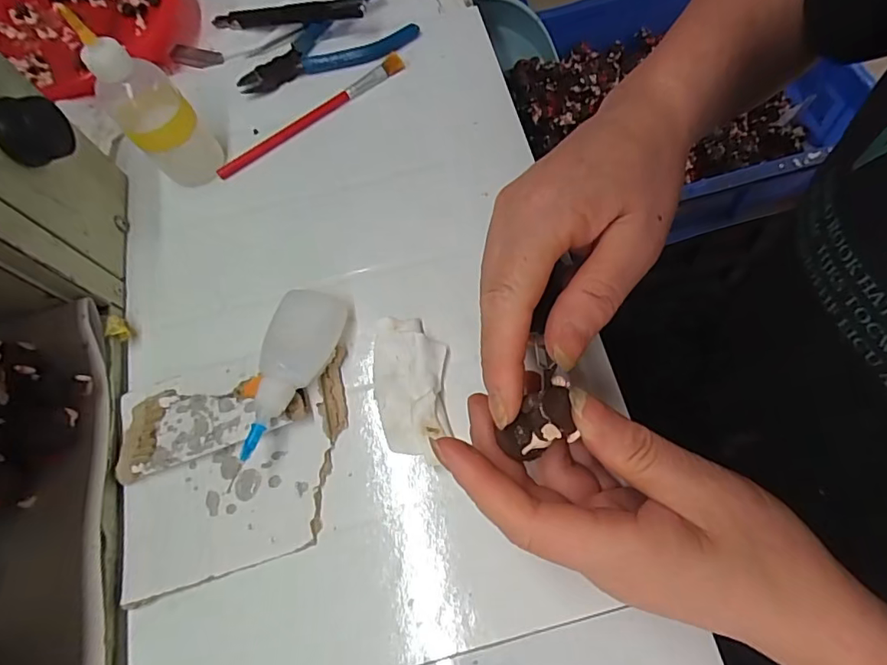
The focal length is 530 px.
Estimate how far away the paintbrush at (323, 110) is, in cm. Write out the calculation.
Opposite edges: (221, 178), (403, 58)
True span parallel to the image plane ~ 14.3 cm
Span in pixels = sqrt((403 - 221)**2 + (178 - 58)**2) = 218 px
Distance = focal length * true span / span in pixels = 530 * 14.3 / 218 = 34.8 cm
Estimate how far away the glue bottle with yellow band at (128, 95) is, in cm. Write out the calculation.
Opposite edges: (59, 3), (204, 185)
True span parallel to the image plane ~ 13.1 cm
Span in pixels = sqrt((204 - 59)**2 + (185 - 3)**2) = 233 px
Distance = focal length * true span / span in pixels = 530 * 13.1 / 233 = 29.8 cm
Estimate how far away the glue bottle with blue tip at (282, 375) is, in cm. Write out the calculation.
Opposite edges: (321, 290), (244, 463)
True span parallel to the image plane ~ 9.6 cm
Span in pixels = sqrt((321 - 244)**2 + (463 - 290)**2) = 189 px
Distance = focal length * true span / span in pixels = 530 * 9.6 / 189 = 26.9 cm
